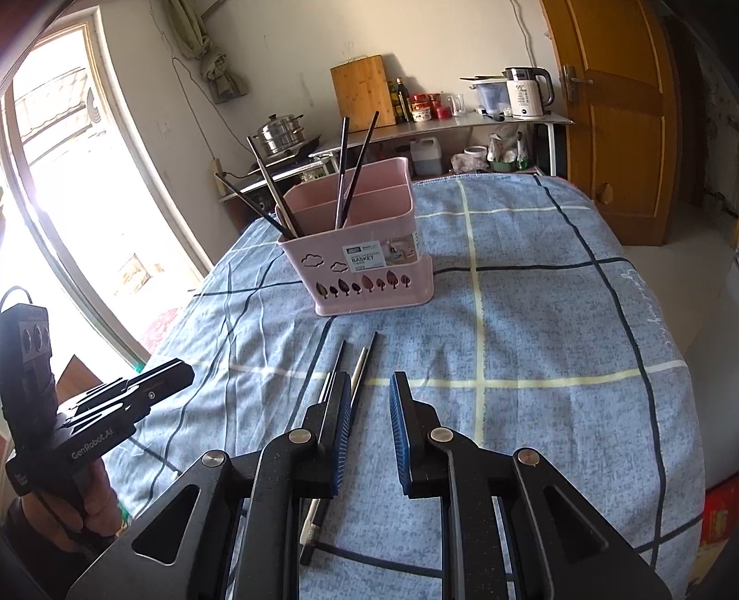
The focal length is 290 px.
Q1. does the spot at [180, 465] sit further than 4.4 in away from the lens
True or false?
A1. true

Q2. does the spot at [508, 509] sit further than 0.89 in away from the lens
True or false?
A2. true

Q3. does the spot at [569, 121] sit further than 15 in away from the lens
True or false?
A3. true

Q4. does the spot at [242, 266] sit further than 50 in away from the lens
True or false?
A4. false

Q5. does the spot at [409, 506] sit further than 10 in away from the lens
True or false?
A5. false

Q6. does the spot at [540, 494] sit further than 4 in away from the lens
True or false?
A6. false

